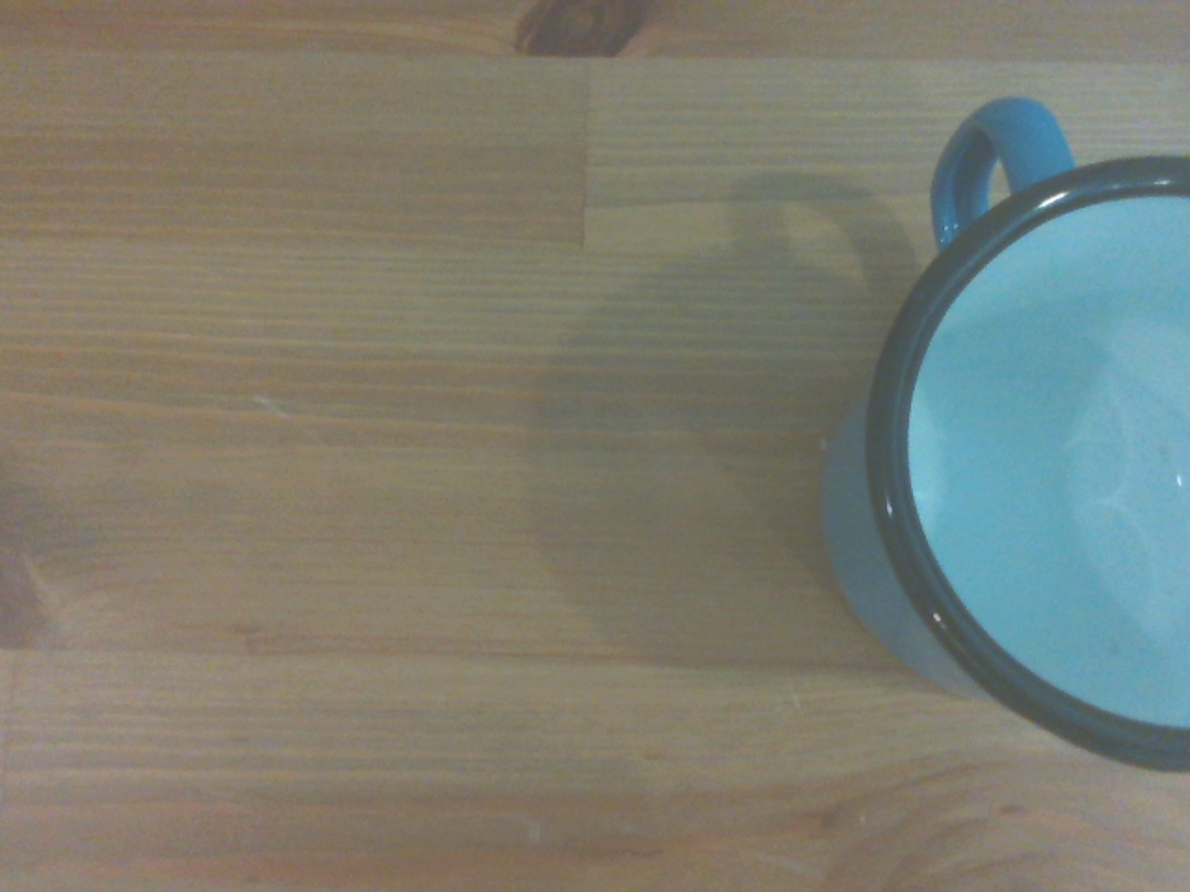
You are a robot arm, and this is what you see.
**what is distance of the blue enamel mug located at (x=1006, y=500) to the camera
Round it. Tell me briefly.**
Close to 9 in.

